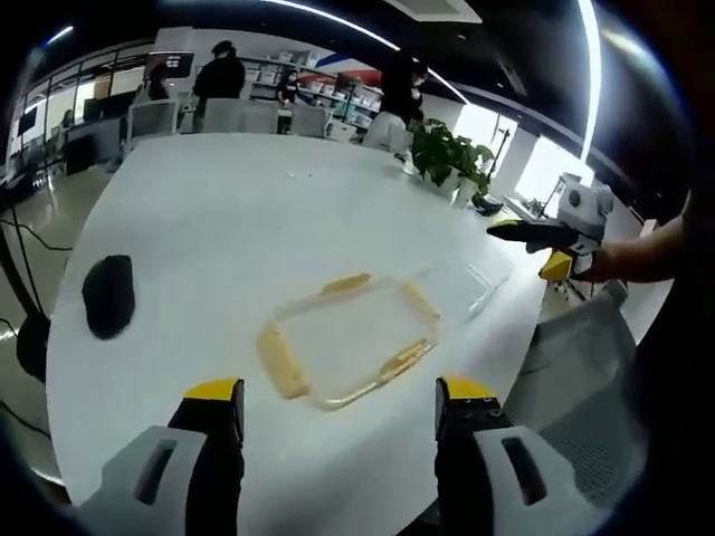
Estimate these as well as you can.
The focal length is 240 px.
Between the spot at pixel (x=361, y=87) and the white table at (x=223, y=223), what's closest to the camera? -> white table at (x=223, y=223)
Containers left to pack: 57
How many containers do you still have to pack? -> There are 57 containers left to pack.
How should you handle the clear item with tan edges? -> Grip it gently by an edge.
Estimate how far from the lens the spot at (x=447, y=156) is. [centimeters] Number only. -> 74.8
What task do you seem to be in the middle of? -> I seem to be about to handle the clear container with tan edges on the table.
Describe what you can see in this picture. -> A white table holds a clear, tan-edged container, a dark object and leafy greenery, with my gripper jaws in front, another gripper held by a person on the right, and people and shelves in the background.
